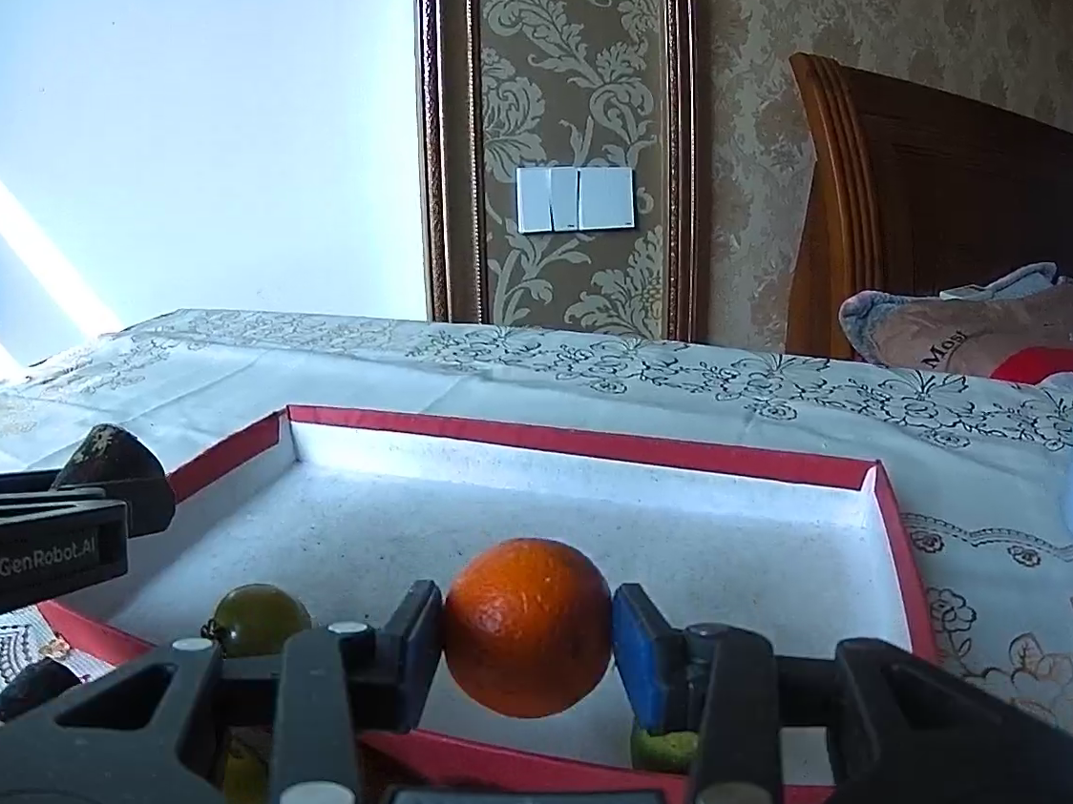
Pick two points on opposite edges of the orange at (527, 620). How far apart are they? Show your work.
True size ≈ 3.6 cm
Edge pixels: (527, 539), (527, 716)
Size in the image = 716 - 539 = 177 px
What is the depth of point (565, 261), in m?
0.98
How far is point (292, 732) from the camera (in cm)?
6.7
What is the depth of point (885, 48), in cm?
109.2
